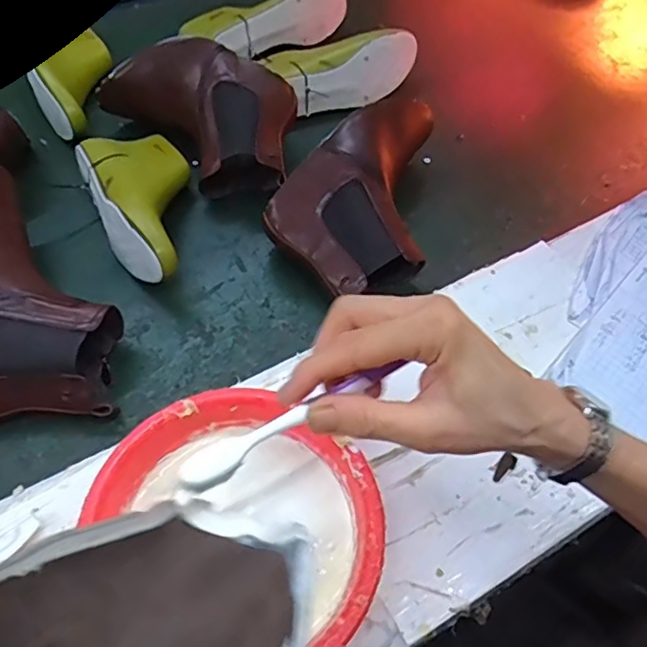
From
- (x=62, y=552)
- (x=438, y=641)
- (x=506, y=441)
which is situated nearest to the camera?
(x=62, y=552)

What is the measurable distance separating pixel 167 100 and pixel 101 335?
0.321 metres

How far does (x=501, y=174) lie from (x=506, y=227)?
9.9 centimetres

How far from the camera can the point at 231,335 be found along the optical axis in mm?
579

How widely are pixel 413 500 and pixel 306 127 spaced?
526mm

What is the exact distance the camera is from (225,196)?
684 mm

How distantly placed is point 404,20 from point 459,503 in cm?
95.4

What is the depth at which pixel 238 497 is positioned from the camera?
1.359ft

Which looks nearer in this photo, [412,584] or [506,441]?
[506,441]

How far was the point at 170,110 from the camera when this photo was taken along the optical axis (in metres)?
0.709

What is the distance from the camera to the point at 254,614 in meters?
0.234

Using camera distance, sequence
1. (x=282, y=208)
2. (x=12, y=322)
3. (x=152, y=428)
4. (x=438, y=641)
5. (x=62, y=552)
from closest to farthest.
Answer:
(x=62, y=552) < (x=152, y=428) < (x=438, y=641) < (x=12, y=322) < (x=282, y=208)

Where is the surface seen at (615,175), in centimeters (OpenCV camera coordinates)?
(36.7, -18.6, 72.1)

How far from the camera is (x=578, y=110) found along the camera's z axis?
0.836 meters

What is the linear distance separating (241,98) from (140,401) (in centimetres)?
34.8

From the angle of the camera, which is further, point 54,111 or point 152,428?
point 54,111

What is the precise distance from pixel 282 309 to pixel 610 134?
53.4cm

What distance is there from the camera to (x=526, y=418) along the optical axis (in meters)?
0.290

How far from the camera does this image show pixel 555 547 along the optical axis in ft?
1.448

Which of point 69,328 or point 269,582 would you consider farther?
point 69,328

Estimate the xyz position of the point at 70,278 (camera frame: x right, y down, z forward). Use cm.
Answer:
(-27.9, -5.0, 63.2)

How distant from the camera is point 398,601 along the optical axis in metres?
0.414

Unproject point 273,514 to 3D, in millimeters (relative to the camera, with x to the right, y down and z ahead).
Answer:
(-36, 137, 412)
